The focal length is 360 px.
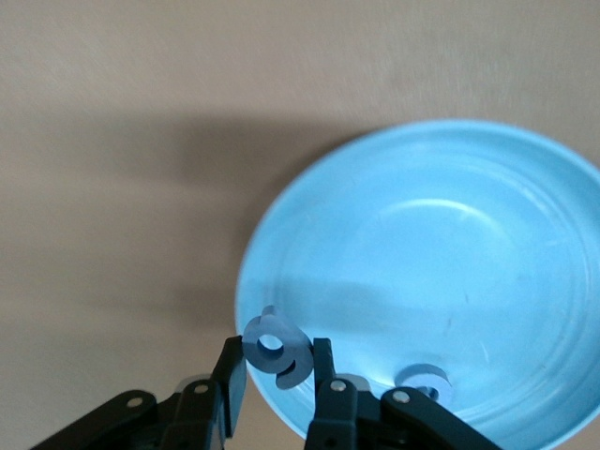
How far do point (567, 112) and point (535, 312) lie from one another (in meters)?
0.102

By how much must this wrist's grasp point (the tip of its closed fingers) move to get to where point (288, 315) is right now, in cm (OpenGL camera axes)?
(0.3, 1.1, -3.6)

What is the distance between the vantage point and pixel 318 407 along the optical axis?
0.105 m

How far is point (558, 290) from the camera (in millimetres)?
187

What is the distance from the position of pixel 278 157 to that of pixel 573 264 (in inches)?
6.24

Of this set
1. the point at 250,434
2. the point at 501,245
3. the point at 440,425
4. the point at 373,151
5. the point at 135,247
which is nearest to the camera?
the point at 440,425

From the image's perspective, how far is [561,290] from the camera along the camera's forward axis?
0.187 metres

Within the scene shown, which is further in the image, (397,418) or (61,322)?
(61,322)

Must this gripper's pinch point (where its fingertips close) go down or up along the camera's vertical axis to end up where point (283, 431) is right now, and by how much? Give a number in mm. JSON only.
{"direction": "down", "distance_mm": 73}

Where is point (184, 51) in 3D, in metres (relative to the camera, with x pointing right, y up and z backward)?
(-0.058, 0.086, -0.176)

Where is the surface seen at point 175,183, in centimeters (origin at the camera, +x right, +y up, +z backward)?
(-6.8, 2.3, -19.4)

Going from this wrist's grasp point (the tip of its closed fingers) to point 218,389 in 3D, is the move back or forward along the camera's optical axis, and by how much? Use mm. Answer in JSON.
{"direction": "back", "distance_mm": 47}

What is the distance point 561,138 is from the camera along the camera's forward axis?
0.568 feet

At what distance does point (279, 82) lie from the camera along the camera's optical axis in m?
0.177

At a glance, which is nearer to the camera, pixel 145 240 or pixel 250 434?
pixel 145 240

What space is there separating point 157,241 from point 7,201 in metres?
0.090

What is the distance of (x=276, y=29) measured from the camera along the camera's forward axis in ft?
0.559

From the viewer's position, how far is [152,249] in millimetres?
206

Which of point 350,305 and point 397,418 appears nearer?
point 397,418

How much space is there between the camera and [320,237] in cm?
18.9

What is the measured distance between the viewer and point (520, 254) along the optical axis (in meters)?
0.186

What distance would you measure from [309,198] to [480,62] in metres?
0.101

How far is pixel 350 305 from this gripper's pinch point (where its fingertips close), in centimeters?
5.5

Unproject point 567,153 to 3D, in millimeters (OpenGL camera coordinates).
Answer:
(112, 31, -151)

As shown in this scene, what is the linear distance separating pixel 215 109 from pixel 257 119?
2.2 centimetres

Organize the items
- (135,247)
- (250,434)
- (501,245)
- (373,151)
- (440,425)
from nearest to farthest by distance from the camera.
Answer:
(440,425), (373,151), (501,245), (135,247), (250,434)

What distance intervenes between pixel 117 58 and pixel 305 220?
124mm
